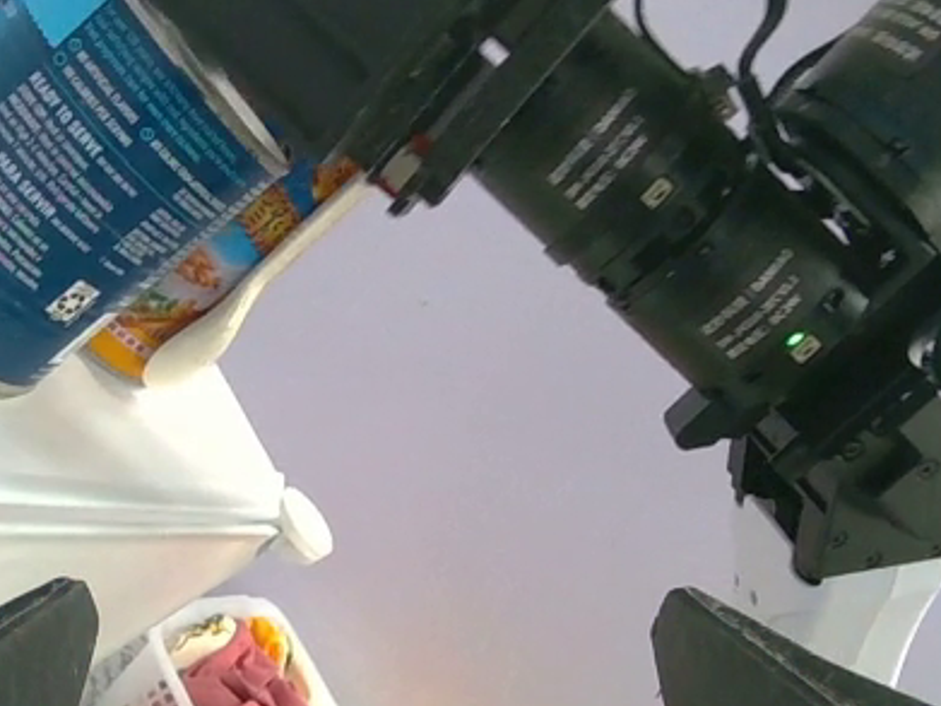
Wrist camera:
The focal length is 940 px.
Q: how far do I still have to push forward to be even with the blue-labelled can at (68,153)
A: 14.0 centimetres
Q: Lateral offset, tool tip to the blue-labelled can at (68,153)?
A: Left 7.8 centimetres
